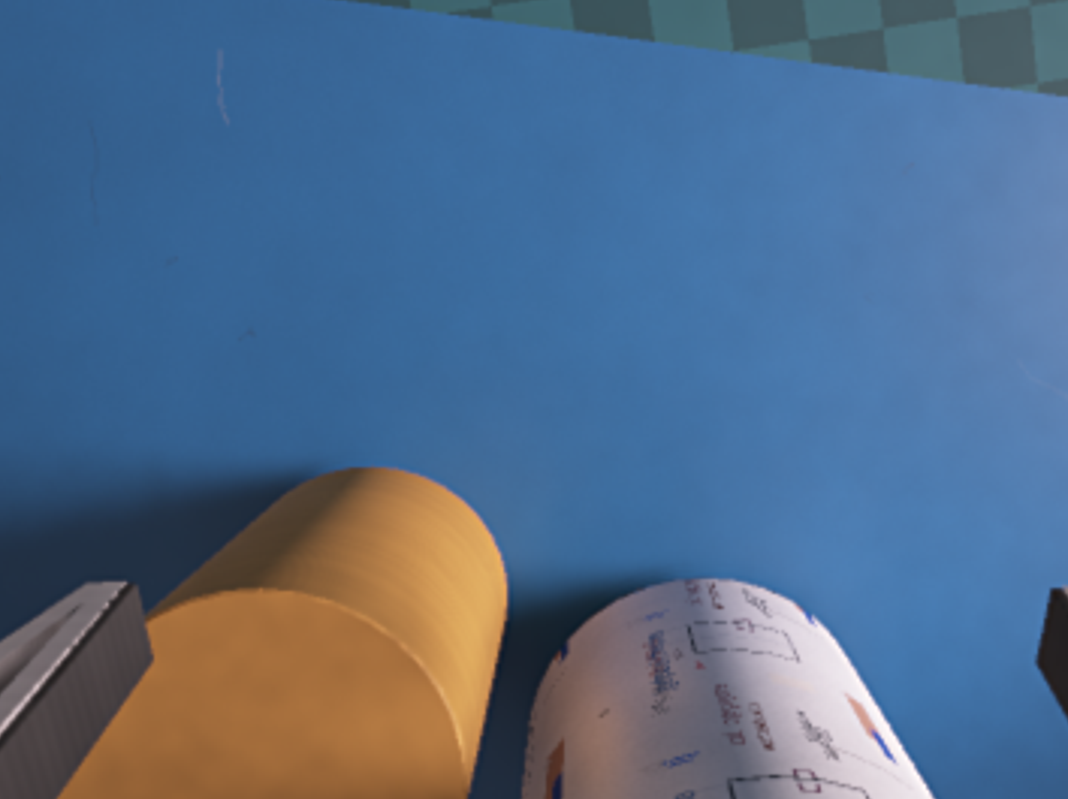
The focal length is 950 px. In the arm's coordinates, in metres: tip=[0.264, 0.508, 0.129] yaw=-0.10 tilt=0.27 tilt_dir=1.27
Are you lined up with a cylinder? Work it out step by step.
Cylinder: pixel (300, 728)
Where the gripper would land: (592, 438)
Error right in the picture ≈ -0.042 m
Error up in the picture ≈ -0.025 m
Picture right, in the arm's axes = (cos(yaw), sin(yaw)) = (cos(-0.10), sin(-0.10)) = (0.995, -0.100)
Picture up, in the arm's axes = (-sin(yaw), cos(yaw)) = (0.100, 0.995)
Move = error right * picture right + error up * picture up = -0.042 * (0.995, -0.100) + (-0.025) * (0.100, 0.995) = (-0.044, -0.021) m
Target = tip + move = (0.264, 0.508) + (-0.044, -0.021) = (0.220, 0.487) m
Length of the move = sqrt((-0.044)^2 + (-0.021)^2) = 0.049 m
Lined up (within 0.02 m)? 0.049 >= 0.02, so no
